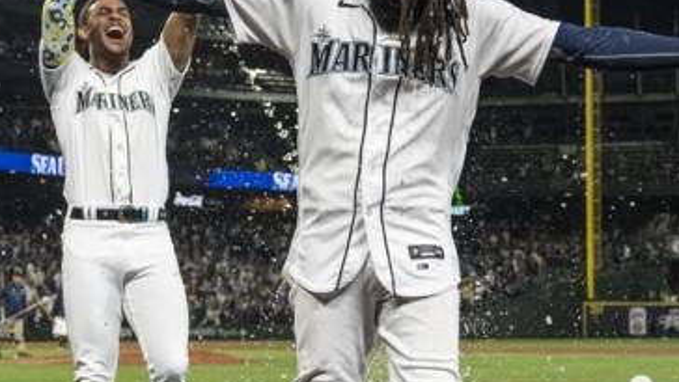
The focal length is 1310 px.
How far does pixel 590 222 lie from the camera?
1274 inches

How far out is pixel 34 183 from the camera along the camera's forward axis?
156 ft

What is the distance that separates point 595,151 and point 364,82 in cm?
2944

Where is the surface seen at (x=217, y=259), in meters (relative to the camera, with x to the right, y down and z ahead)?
(-4.20, 2.38, 45.20)

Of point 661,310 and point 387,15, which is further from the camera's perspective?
point 661,310

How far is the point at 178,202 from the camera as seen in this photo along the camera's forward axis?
49.7 meters

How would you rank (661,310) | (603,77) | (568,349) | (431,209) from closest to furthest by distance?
(431,209), (568,349), (661,310), (603,77)

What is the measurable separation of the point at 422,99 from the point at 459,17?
0.96 feet

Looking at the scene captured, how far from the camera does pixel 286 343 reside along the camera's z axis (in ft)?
111

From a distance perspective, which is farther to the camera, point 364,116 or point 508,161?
point 508,161

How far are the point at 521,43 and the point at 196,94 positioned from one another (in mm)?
47380

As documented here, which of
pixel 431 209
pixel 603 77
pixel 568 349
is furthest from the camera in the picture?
pixel 603 77

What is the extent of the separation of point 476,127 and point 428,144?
166 feet

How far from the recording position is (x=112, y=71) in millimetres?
6383

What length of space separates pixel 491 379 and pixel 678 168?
1270 inches

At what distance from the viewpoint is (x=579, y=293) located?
36.7 m

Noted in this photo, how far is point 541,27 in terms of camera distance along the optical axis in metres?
4.22

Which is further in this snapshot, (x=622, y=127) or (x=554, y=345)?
(x=622, y=127)

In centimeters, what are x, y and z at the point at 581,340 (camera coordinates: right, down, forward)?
(651, 402, 3505)

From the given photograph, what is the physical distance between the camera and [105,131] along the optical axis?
619 cm

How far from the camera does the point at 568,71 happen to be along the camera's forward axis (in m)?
53.9

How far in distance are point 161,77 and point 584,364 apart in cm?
1758

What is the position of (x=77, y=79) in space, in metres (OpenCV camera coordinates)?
(-1.24, -0.53, 6.27)
